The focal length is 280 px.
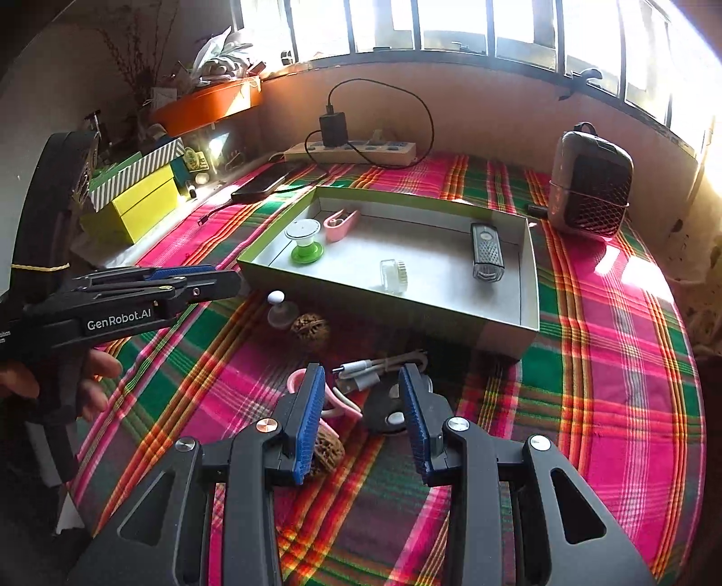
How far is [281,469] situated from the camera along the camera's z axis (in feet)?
0.209

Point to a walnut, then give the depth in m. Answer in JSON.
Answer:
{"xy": [329, 450], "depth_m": 0.128}

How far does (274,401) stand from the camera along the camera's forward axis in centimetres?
17.4

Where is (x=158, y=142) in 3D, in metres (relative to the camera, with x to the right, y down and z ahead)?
(-0.460, -0.369, 0.433)

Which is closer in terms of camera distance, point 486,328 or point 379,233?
point 486,328

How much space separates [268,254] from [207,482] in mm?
230

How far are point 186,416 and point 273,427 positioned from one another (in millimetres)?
144

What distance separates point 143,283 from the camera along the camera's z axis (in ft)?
0.370

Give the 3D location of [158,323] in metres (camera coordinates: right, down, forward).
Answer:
(-0.094, 0.010, 0.105)

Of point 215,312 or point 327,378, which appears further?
point 215,312

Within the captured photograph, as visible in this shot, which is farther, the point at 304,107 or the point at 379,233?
the point at 304,107

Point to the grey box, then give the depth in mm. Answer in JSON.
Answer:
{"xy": [510, 336], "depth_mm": 162}

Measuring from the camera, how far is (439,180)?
0.385 metres

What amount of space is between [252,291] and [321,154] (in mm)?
349

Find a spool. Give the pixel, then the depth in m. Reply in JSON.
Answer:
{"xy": [306, 243], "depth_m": 0.257}

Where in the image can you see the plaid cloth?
(608,383)

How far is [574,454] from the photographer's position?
0.119m

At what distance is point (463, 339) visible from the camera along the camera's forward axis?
18.1cm

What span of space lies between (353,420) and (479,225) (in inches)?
8.30

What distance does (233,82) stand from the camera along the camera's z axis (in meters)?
0.393

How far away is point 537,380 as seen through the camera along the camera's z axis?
0.161 m
